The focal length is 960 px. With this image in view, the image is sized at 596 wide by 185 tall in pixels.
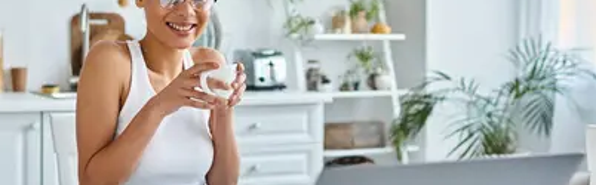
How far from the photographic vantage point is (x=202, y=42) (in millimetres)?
4185

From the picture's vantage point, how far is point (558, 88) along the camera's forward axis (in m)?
4.24

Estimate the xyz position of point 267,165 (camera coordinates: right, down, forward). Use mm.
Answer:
(-120, 287, 3790)

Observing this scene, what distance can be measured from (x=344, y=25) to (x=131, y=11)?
3.22ft

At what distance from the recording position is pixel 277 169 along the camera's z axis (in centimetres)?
382

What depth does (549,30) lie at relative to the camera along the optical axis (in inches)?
174

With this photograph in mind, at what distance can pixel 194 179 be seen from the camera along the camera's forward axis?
168 cm

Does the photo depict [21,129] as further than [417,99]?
No

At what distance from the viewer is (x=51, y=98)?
3.48 meters

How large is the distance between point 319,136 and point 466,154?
33.6 inches

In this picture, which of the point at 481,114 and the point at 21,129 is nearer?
the point at 21,129

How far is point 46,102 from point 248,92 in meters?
0.92

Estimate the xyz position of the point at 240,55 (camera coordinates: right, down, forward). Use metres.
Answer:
(-0.25, -0.16, 4.16)

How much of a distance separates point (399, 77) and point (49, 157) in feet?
6.36

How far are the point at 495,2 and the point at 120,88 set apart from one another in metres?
3.29

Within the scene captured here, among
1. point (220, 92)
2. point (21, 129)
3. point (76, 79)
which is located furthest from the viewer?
point (76, 79)

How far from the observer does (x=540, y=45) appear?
14.6ft

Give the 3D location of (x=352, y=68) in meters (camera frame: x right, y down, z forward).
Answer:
(0.26, -0.11, 4.63)

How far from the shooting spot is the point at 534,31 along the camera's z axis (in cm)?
453

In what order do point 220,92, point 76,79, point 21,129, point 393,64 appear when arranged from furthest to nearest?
point 393,64 → point 76,79 → point 21,129 → point 220,92

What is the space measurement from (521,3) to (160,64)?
127 inches

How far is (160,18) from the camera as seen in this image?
161cm

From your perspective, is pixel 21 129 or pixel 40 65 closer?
pixel 21 129
